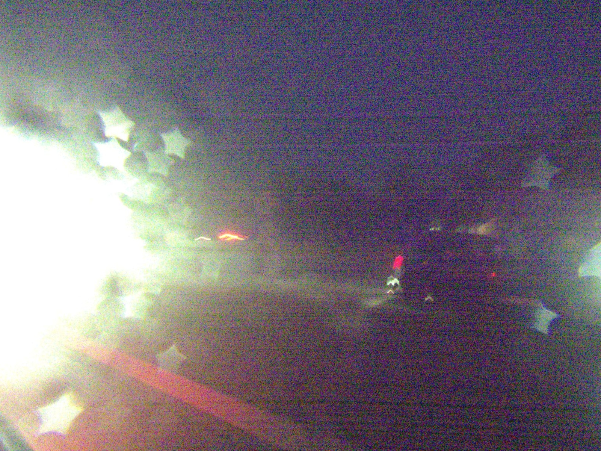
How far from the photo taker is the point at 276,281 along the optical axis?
10.4 m

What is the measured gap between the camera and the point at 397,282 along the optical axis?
22.3 ft

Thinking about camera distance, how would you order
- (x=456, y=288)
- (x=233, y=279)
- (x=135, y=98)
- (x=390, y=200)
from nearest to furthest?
(x=135, y=98)
(x=456, y=288)
(x=233, y=279)
(x=390, y=200)

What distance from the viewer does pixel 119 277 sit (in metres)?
11.8

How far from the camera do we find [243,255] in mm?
20293

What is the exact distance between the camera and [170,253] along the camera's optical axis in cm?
2445

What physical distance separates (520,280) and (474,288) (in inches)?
31.0

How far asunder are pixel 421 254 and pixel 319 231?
50533 mm

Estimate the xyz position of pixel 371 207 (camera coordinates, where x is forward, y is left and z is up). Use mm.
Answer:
(51451, -9669, 2371)

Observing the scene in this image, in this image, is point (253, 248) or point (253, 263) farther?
point (253, 248)

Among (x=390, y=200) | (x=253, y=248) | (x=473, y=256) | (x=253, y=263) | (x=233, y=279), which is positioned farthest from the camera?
(x=390, y=200)

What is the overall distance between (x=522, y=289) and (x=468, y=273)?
957 mm

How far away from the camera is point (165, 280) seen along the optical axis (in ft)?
35.6

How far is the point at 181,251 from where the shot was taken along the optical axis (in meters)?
24.1

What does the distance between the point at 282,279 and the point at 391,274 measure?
438cm

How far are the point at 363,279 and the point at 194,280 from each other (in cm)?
578

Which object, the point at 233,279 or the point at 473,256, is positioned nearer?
the point at 473,256

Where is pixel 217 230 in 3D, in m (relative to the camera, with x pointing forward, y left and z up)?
(2.36, 0.53, -0.03)

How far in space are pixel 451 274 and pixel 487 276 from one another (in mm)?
530

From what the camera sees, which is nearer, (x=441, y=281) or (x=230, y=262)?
(x=441, y=281)

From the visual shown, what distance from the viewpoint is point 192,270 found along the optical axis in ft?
45.6

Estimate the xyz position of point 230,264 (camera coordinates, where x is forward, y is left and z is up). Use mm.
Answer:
(15664, 2981, -1597)

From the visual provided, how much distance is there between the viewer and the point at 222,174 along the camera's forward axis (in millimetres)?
2005
